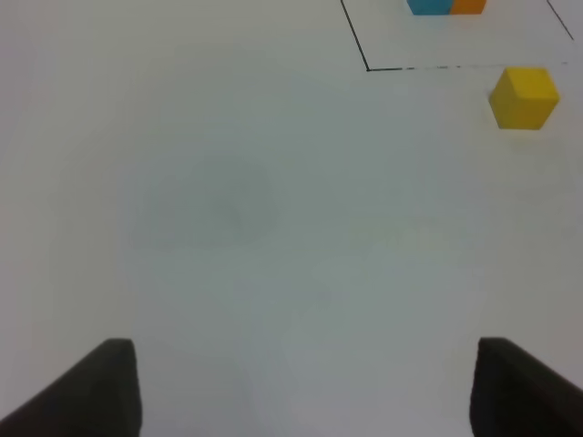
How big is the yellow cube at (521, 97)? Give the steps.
Real size ~ 5.9 cm
Opposite edges: (490, 97), (558, 99)
Size in the image = sqrt((558 - 490)**2 + (99 - 97)**2) = 68 px
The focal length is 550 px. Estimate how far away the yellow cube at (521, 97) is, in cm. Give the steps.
Distance from the camera = focal length * real size / size in the image = 550 * 5.9 / 68 = 47.7 cm
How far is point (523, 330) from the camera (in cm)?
38.3
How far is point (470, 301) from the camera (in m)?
0.392
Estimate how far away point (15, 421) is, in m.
0.086
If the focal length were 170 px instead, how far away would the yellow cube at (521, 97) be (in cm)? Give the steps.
Distance from the camera = focal length * real size / size in the image = 170 * 5.9 / 68 = 14.8 cm
